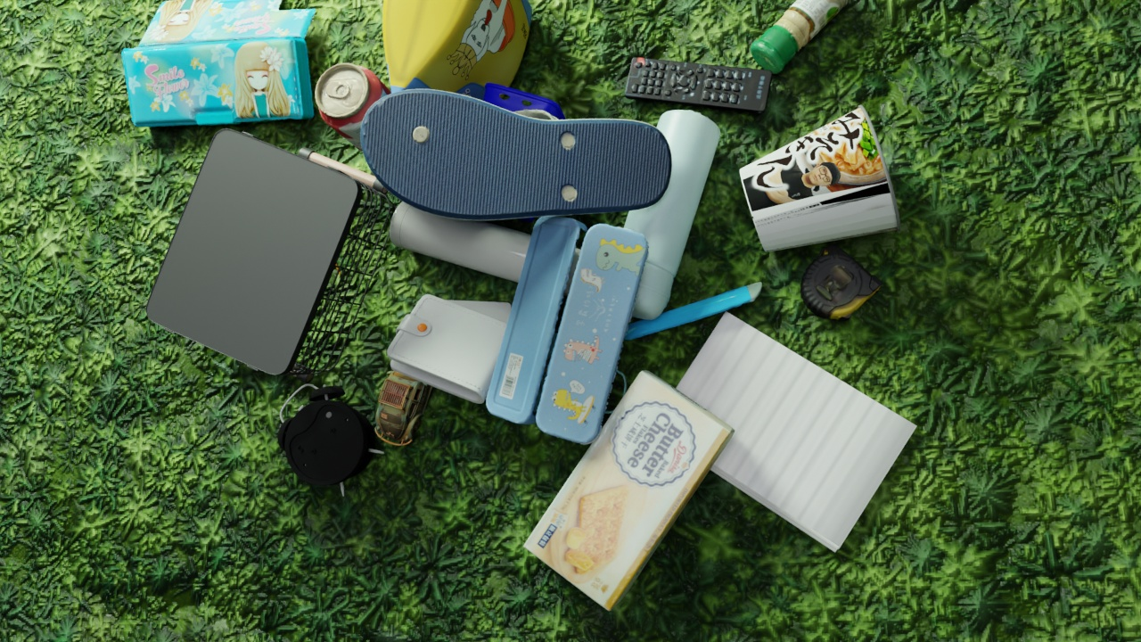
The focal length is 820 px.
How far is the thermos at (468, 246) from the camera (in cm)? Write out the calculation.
Edges: (391, 220), (526, 259)
Physical size across the view ≈ 14.8 cm
Size in the image = √((526 - 391)² + (259 - 220)²) = 141 px
Distance = focal length × physical size / size in the image = 820 × 14.8 / 141 = 86.1 cm
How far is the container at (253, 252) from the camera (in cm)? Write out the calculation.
Edges: (316, 163), (234, 359)
Physical size across the view ≈ 22.2 cm
Size in the image = √((316 - 234)² + (359 - 163)²) = 212 px
Distance = focal length × physical size / size in the image = 820 × 22.2 / 212 = 85.9 cm
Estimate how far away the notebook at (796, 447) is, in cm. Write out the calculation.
Edges: (686, 371), (876, 491)
Physical size across the view ≈ 22.1 cm
Size in the image = √((876 - 686)² + (491 - 371)²) = 225 px
Distance = focal length × physical size / size in the image = 820 × 22.1 / 225 = 80.5 cm
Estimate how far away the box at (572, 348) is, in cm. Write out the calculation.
Edges: (608, 224), (544, 433)
Physical size across the view ≈ 21.0 cm
Size in the image = √((608 - 544)² + (433 - 224)²) = 219 px
Distance = focal length × physical size / size in the image = 820 × 21.0 / 219 = 78.6 cm
